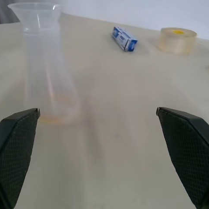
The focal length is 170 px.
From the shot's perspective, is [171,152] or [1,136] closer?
[1,136]

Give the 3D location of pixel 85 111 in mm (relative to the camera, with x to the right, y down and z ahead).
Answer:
(-32, 11, 279)

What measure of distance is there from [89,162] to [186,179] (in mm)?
144

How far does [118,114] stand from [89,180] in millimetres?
120

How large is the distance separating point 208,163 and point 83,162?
159 millimetres

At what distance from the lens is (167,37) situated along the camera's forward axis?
1.710 feet

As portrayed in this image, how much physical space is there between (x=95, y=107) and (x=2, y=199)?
0.232m

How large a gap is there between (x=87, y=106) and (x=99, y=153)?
0.321 feet

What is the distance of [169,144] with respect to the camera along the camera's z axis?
92 mm

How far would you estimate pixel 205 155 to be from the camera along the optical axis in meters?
0.065

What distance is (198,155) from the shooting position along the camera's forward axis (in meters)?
0.069

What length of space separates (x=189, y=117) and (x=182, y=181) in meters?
0.029

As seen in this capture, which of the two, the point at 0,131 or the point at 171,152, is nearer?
the point at 0,131

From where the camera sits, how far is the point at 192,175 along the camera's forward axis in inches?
2.83

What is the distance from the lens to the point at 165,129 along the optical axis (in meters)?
0.098

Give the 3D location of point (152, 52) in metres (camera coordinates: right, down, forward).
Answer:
(0.136, -0.149, 0.507)

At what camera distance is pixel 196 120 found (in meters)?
0.077

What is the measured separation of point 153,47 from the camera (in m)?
0.543

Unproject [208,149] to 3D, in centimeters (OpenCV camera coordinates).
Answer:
(3.7, 1.6, 6.4)

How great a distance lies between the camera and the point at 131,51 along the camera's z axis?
0.510m
